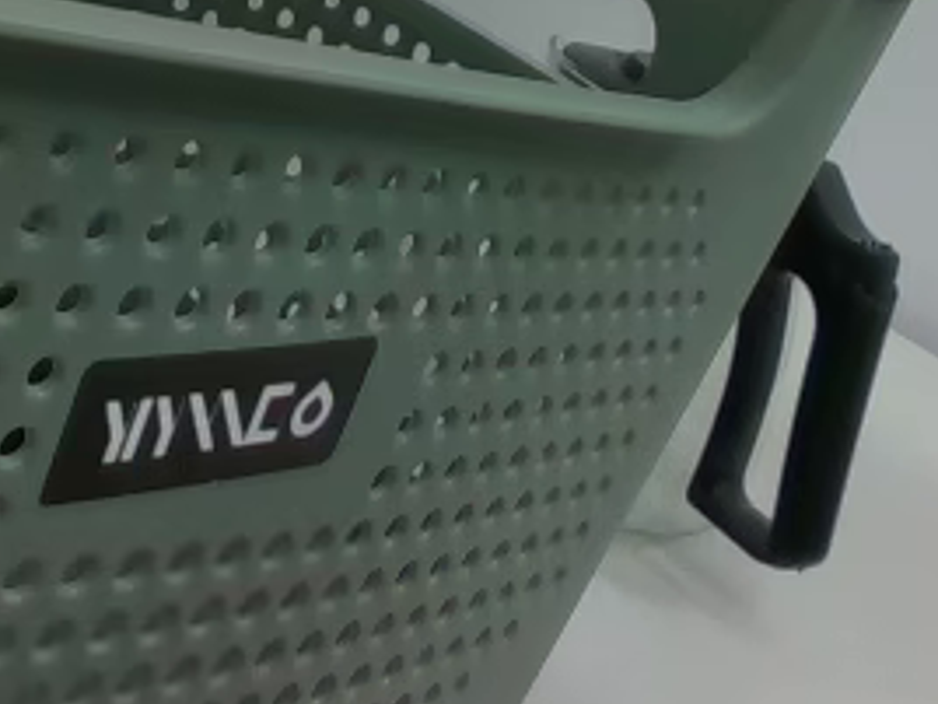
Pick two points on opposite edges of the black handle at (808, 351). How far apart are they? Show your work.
True size ≈ 9.9 cm
Edge pixels: (749, 551), (853, 202)
Size in pixels = √((853 - 749)² + (551 - 202)²) = 364 px
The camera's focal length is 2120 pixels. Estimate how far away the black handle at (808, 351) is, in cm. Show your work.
Distance from the camera = focal length × true size / size in pixels = 2120 × 9.9 / 364 = 57.7 cm
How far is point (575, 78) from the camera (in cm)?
59.2
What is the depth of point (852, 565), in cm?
66.7
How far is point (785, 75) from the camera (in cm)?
35.5
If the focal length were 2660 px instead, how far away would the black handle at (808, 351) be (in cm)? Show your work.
Distance from the camera = focal length × true size / size in pixels = 2660 × 9.9 / 364 = 72.3 cm
